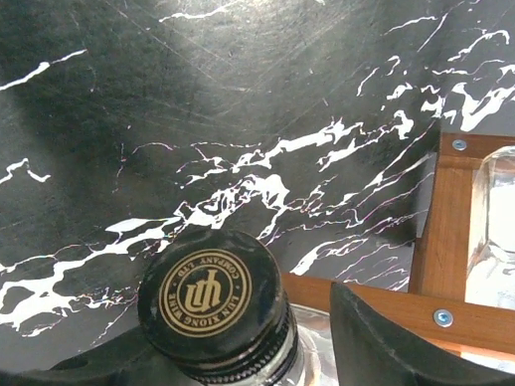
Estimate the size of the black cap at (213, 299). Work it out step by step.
Real size ≈ 3.2 cm
Endpoints: (163, 253), (273, 355)
Size in pixels = √((273 - 163)² + (355 - 253)²) = 150 px
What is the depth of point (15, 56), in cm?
10.0
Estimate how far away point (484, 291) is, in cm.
19.2
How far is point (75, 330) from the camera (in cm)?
19.1
